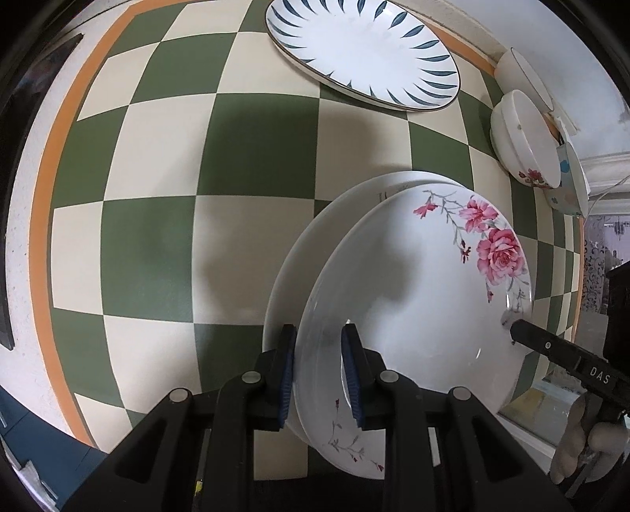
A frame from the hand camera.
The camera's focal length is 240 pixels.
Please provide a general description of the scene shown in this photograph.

The photograph shows a wide-angle view of a checked surface on which several pieces of decorated tableware are arranged. Black gripper jaws reach in from the bottom edge towards the nearest dishes, while bowls stand near the upper right. A gloved or pale-coloured hand is partly visible at the lower right.

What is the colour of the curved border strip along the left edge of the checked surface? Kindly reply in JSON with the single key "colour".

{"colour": "orange"}

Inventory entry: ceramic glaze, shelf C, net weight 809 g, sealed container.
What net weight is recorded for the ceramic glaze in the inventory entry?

The recorded net weight of the ceramic glaze is 809 g.

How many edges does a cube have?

A cube has twelve edges.

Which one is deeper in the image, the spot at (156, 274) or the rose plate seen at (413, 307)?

the rose plate seen at (413, 307)

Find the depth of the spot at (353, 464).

approx. 0.103 metres

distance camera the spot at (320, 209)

approx. 0.149 metres

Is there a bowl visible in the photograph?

Yes, there are bowls visible near the upper right.

